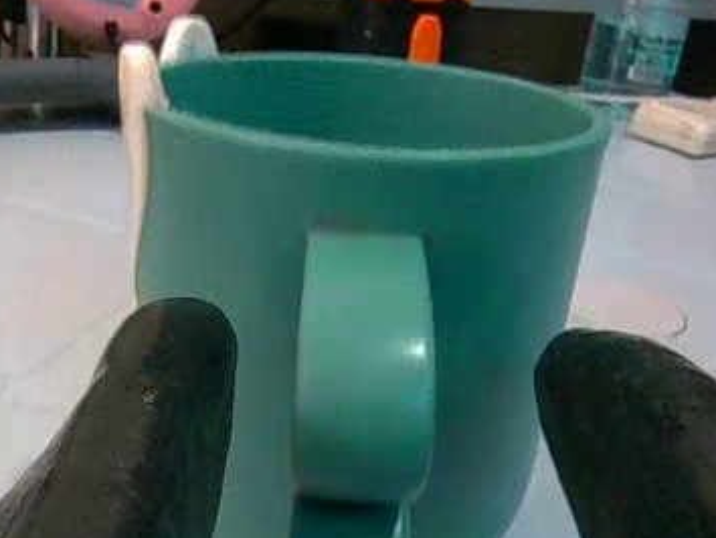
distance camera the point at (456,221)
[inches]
4.6 inches or so.
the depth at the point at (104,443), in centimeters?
Around 6.7 centimeters.
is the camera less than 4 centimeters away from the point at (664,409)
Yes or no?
no
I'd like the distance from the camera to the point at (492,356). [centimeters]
Roughly 12.2 centimeters from the viewpoint.
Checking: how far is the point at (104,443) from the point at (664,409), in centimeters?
I'd say 5.1 centimeters.
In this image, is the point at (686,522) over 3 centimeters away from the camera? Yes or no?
yes
